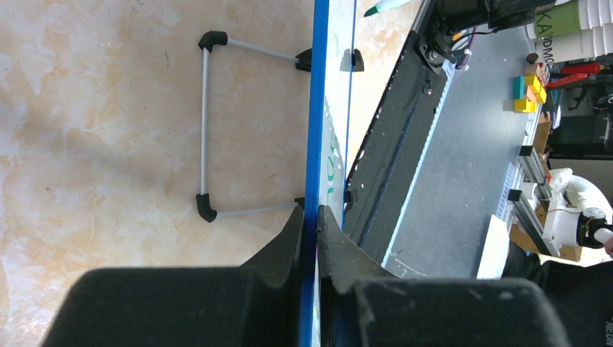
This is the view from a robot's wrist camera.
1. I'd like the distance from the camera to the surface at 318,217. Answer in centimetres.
Roughly 12.7cm
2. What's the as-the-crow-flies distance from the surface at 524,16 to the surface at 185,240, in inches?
Roughly 18.8in
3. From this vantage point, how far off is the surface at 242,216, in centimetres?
Roughly 29.0cm
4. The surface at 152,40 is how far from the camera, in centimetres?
Roughly 23.0cm
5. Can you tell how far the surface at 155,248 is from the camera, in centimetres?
Roughly 24.2cm
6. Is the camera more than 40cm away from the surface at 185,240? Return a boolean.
False
